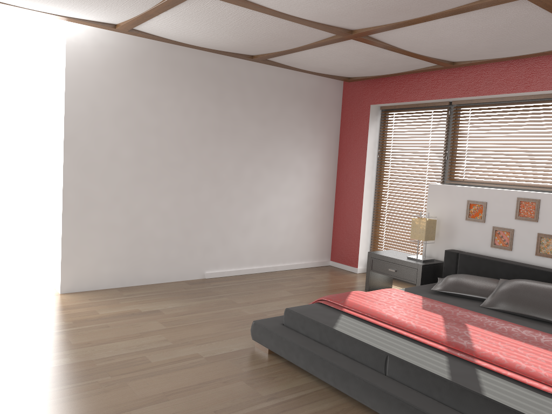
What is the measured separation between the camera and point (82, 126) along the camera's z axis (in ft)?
14.3

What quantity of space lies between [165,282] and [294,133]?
7.61ft

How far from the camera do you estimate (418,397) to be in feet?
7.85

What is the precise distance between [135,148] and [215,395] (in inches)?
109

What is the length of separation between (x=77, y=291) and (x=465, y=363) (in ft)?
11.3

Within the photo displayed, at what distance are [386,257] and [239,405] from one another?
281 cm

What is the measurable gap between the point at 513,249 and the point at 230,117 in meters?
3.13

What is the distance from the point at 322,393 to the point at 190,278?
2713 mm

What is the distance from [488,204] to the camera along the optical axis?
4.56 m

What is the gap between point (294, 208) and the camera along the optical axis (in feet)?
19.6

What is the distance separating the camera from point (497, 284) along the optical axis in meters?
3.88

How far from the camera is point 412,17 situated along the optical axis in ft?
10.7

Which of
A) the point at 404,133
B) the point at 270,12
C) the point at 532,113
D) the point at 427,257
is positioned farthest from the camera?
the point at 404,133

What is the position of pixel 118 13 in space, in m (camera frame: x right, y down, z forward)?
(-1.18, -1.45, 3.57)

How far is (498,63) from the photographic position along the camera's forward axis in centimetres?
458

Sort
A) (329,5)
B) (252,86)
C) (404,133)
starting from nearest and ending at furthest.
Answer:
(329,5) → (252,86) → (404,133)

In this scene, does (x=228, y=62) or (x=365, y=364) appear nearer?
(x=365, y=364)

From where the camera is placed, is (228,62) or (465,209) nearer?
(465,209)

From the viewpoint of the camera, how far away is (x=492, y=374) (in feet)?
7.98

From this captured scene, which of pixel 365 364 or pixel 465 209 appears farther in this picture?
pixel 465 209

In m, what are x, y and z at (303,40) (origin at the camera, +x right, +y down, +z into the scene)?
(0.23, -1.41, 4.05)

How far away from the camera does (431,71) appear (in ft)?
17.0

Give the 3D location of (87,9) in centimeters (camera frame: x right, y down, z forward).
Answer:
(-137, -143, 347)
